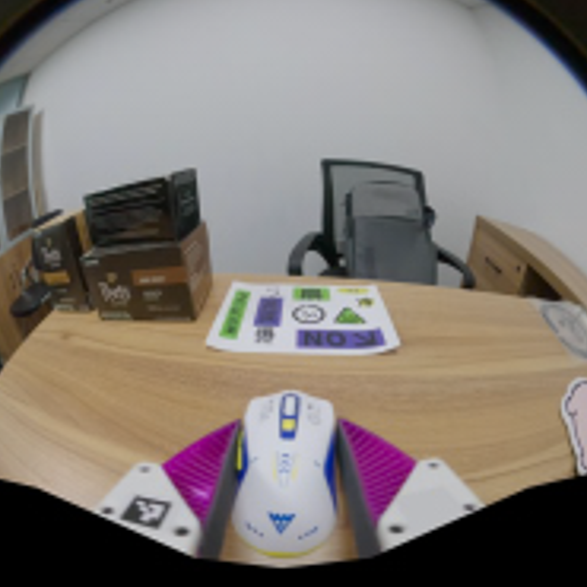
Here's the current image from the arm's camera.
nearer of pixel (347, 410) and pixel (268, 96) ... pixel (347, 410)
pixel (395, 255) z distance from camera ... 0.833 metres
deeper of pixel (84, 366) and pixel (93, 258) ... pixel (93, 258)
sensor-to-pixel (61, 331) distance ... 0.287 metres
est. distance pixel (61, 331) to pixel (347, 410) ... 0.384 metres
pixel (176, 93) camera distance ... 1.094 metres
